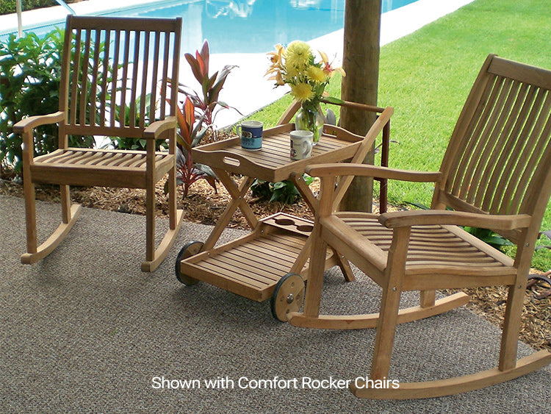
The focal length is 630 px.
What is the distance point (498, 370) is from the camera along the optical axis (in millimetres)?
2184

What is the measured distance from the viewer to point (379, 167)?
2.33 m

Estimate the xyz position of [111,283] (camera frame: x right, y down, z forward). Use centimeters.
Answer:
(-73, 34, 277)

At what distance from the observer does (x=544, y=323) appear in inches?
102

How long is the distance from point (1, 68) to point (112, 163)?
1207 mm

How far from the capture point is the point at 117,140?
3.82 m

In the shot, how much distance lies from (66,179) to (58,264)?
0.41m

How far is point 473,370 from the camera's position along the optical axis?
7.44 ft

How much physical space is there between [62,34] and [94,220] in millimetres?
1148

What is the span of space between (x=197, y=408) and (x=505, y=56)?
5.56 meters

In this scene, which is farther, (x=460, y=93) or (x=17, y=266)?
(x=460, y=93)

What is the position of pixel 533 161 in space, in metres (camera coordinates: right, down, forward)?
(0.86, -0.15, 2.09)

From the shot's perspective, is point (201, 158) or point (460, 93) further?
point (460, 93)

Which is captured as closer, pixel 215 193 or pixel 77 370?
pixel 77 370

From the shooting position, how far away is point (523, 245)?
80.7 inches

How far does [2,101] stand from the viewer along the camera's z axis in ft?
11.8

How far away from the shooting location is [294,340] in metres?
2.40

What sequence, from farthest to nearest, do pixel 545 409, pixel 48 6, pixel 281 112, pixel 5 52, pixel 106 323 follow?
pixel 48 6, pixel 281 112, pixel 5 52, pixel 106 323, pixel 545 409

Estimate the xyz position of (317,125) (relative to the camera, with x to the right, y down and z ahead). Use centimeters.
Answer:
(18, -36, 274)

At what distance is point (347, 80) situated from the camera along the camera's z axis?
3010 mm

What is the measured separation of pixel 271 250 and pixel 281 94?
3.16 meters

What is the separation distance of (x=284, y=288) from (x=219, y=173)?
55 cm

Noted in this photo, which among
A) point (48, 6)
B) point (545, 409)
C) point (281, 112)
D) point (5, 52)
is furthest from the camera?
point (48, 6)
